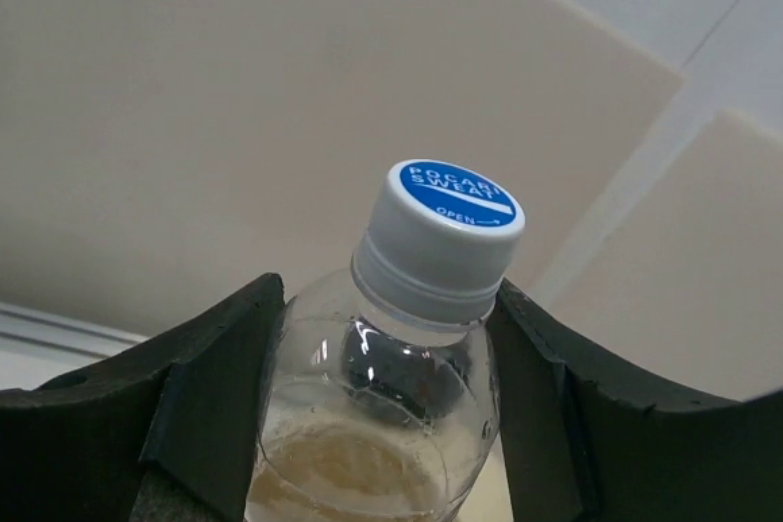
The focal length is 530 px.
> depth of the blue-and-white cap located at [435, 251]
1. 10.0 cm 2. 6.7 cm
1.
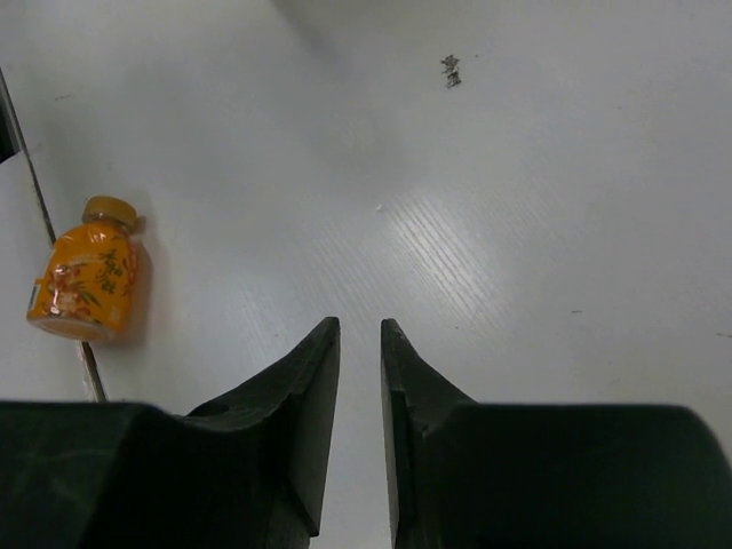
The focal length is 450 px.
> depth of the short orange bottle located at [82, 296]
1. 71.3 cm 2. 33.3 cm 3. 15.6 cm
2.
